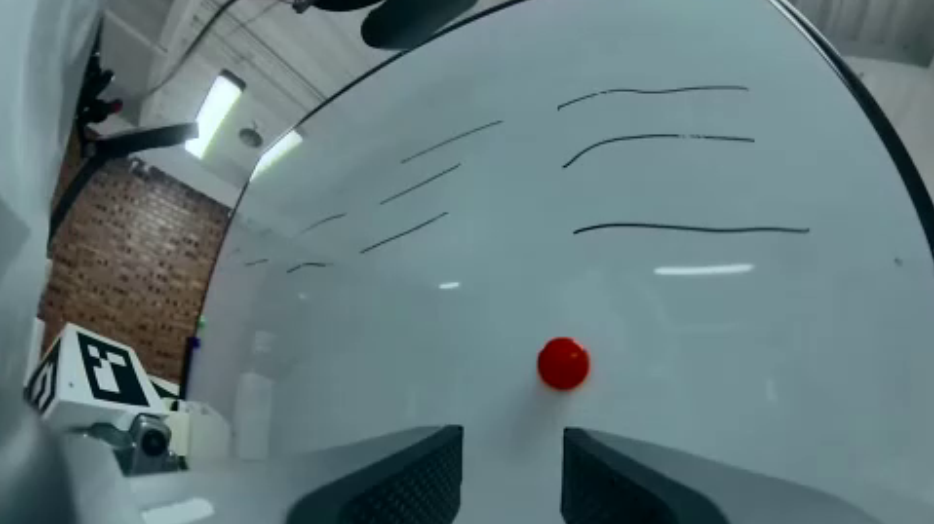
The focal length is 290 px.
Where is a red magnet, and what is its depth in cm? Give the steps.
Location: (564, 365)
Edge pixels: (552, 387), (574, 341)
Size in pixels = sqrt((574 - 552)^2 + (387 - 341)^2) = 51 px
Physical size: about 2.5 cm
Distance = focal length * physical size / size in pixels = 290 * 2.5 / 51 = 14.2 cm
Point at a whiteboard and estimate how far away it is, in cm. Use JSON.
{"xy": [632, 164], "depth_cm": 17.6}
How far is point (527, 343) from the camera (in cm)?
16.6
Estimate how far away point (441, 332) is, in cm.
19.3
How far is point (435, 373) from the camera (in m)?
0.184
